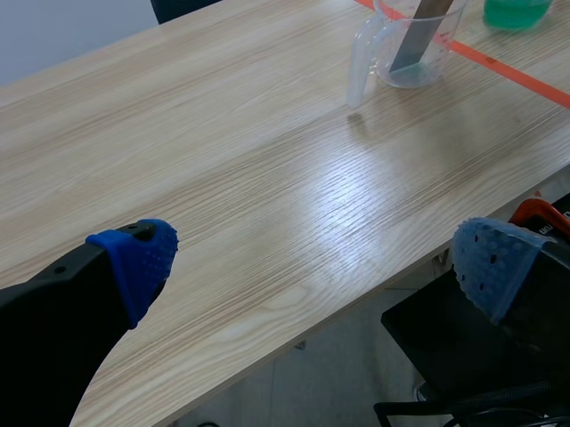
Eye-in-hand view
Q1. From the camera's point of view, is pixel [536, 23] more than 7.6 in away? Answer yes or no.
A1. Yes.

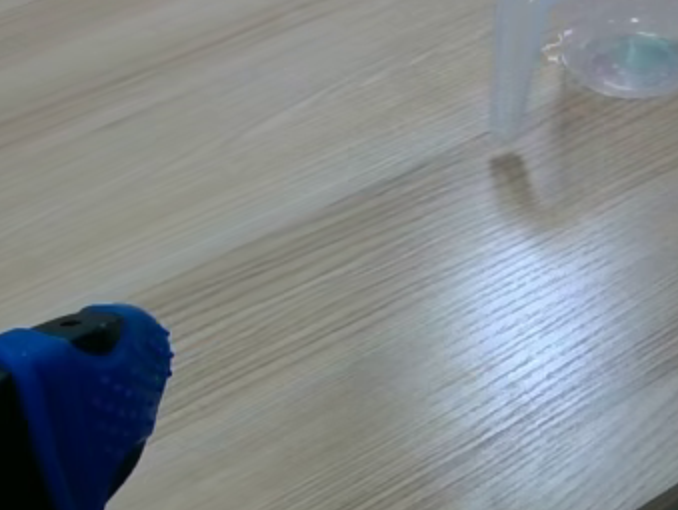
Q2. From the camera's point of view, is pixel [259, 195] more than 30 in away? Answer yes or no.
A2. No.

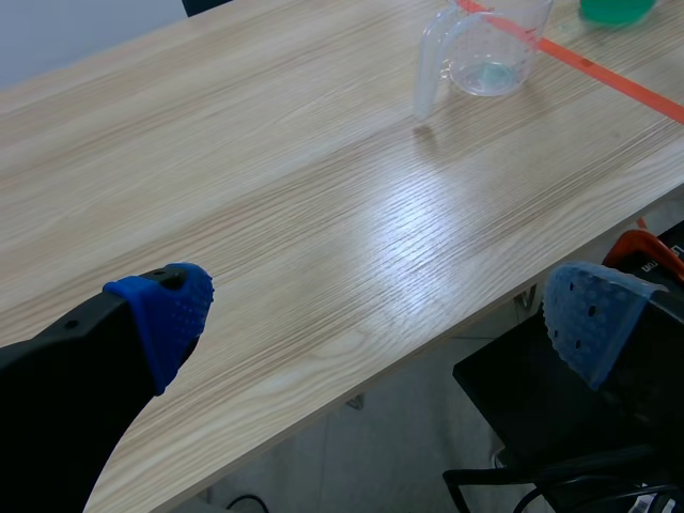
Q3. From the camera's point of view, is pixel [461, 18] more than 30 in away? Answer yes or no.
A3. No.

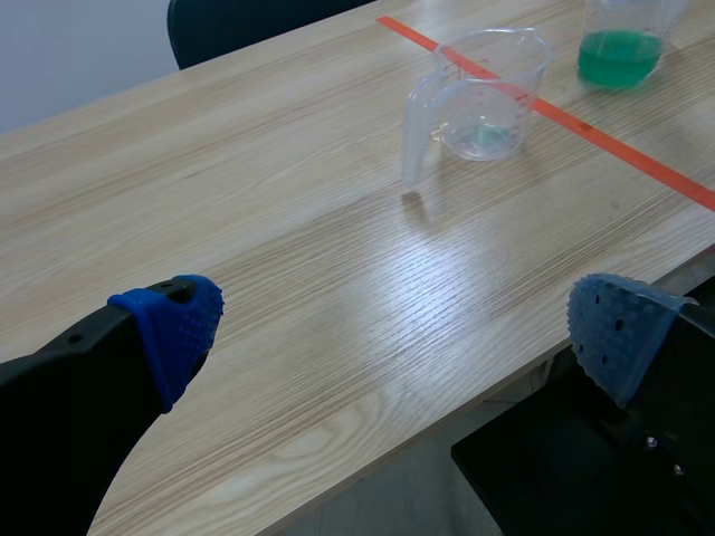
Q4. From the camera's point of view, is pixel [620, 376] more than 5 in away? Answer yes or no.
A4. No.

